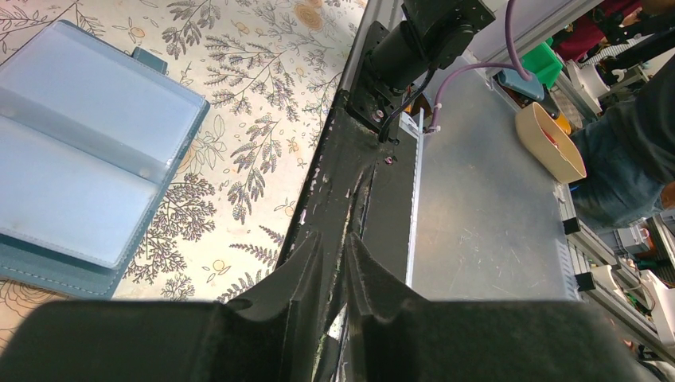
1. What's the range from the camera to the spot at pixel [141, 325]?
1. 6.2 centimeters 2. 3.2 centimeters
2. 3.2 centimeters
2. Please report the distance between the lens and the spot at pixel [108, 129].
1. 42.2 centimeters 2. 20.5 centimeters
2. 20.5 centimeters
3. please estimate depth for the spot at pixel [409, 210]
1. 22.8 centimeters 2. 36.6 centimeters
2. 36.6 centimeters
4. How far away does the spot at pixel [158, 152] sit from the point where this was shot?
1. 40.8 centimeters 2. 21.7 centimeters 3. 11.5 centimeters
2. 21.7 centimeters
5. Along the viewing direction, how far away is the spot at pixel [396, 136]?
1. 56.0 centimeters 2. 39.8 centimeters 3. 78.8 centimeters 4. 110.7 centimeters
2. 39.8 centimeters
